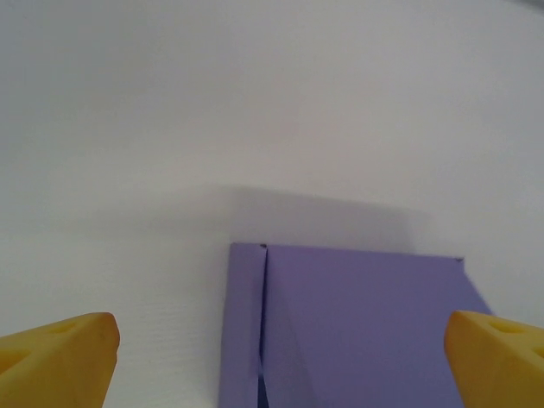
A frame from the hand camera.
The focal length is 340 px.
depth of the surface at (134, 273)
Answer in a sentence. The photo places the surface at (134, 273) at a depth of 18.3 centimetres.
The surface at (355, 162) from the surface at (309, 298), distance? Answer in a sentence. Between the surface at (355, 162) and the surface at (309, 298), the distance is 12.7 centimetres.
How far into the scene is the surface at (289, 97), counting from the camera? Answer in a sentence. From the viewpoint of this photo, the surface at (289, 97) is 23.5 centimetres away.
The surface at (134, 273) from the surface at (289, 97), distance? Answer in a sentence. A string stretched from the surface at (134, 273) to the surface at (289, 97) would measure 15.0 centimetres.
I need to know if the surface at (286, 369) is closer than 35 centimetres to the camera. True or false? True.
